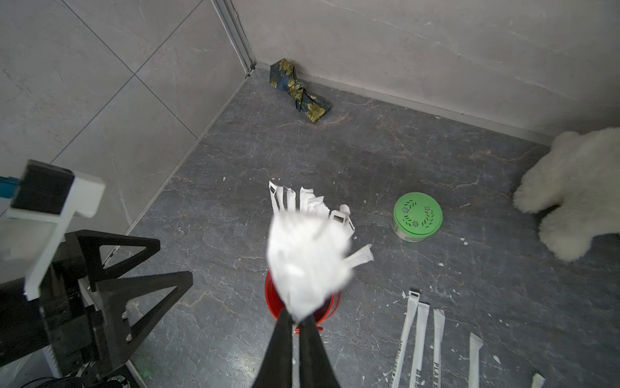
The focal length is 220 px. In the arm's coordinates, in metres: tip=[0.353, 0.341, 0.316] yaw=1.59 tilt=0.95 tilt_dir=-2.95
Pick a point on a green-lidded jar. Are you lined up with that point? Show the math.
Green-lidded jar: at (418, 214)
Where the gripper would land, going straight down: (341, 313)
Gap right in the picture ≈ 0.132 m
Gap up in the picture ≈ 0.128 m
Picture right, in the arm's axes = (cos(yaw), sin(yaw)) = (cos(1.59), sin(1.59)) = (-0.019, 1.000)
Picture up, in the arm's axes = (-sin(yaw), cos(yaw)) = (-1.000, -0.019)
Move = gap right × picture right + gap up × picture up = 0.132 × (-0.019, 1.000) + 0.128 × (-1.000, -0.019) = (-0.131, 0.130) m
Target = tip + move = (0.353, 0.341) + (-0.131, 0.130) = (0.222, 0.471) m
Distance to move = √((-0.131)² + 0.130²) = 0.185 m
Lined up (within 0.02 m)? 0.185 ≥ 0.02, so no
